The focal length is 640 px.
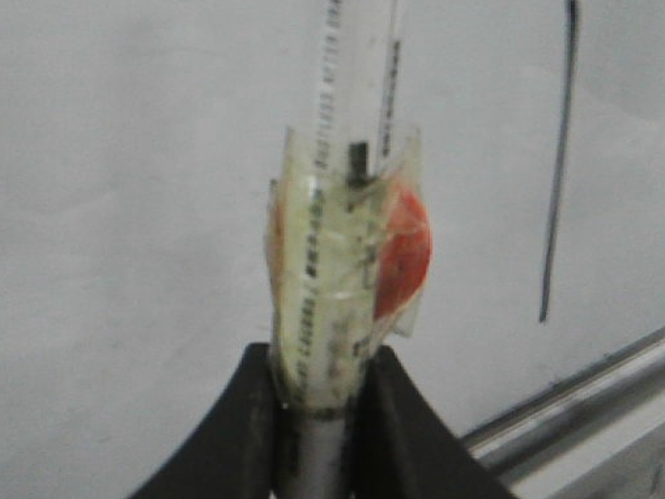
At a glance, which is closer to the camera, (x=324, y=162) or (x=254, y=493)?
(x=254, y=493)

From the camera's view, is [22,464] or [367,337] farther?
[22,464]

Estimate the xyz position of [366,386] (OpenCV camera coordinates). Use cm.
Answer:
(0.5, 2.1, 10.0)

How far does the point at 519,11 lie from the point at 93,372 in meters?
0.20

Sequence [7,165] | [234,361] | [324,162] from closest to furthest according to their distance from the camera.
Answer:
[324,162]
[7,165]
[234,361]

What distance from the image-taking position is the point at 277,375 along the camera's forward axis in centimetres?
10.1

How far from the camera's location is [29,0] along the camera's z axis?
6.22 inches

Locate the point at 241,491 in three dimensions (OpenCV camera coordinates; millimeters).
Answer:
(-10, 26, 71)

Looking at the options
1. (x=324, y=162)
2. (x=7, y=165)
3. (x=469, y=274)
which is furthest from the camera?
(x=469, y=274)

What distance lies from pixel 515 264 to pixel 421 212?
0.19 metres

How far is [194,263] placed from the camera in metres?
0.21

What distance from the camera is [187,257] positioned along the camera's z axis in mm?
209

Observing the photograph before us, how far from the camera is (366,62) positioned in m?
0.09

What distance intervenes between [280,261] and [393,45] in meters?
0.04

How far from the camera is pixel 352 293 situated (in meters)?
0.10

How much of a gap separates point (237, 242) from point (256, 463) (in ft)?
0.47

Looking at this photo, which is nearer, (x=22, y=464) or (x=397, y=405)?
(x=397, y=405)

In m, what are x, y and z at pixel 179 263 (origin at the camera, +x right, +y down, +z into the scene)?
(-0.049, 0.004, 0.208)

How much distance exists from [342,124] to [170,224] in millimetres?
120

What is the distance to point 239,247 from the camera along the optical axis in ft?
0.72

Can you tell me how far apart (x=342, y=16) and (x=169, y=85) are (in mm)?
109

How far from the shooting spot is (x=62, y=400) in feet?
0.66

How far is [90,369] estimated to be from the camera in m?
0.20
